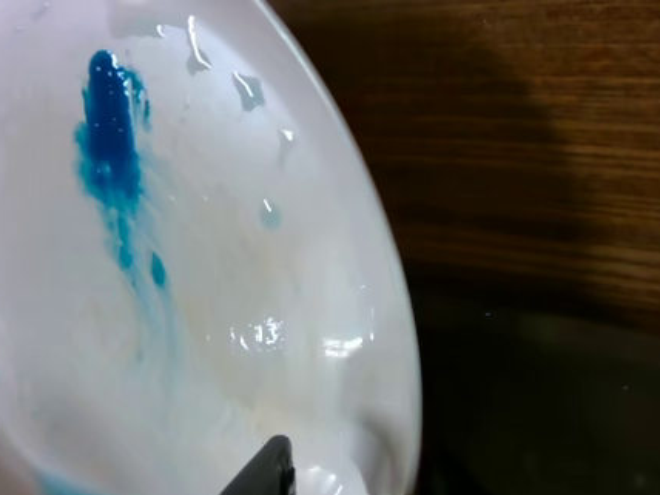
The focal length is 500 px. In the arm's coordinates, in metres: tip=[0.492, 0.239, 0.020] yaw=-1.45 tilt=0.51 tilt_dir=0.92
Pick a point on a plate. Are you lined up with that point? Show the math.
Plate: pixel (101, 309)
Going straight down, the gripper lands at: (369, 445)
Error right in the image ≈ -0.076 m
Error up in the image ≈ 0.023 m
Image right, in the arm's axes = (cos(yaw), sin(yaw)) = (cos(-1.45), sin(-1.45)) = (0.121, -0.993)
Image up, in the arm's axes = (-sin(yaw), cos(yaw)) = (0.993, 0.121)
Move = error right × image right + error up × image up = -0.076 × (0.121, -0.993) + 0.023 × (0.993, 0.121) = (0.014, 0.078) m
New position = tip + move = (0.492, 0.239) + (0.014, 0.078) = (0.506, 0.317) m
Length of the move = √(0.014² + 0.078²) = 0.079 m
Lined up (within 0.02 m)? 0.079 ≥ 0.02, so no
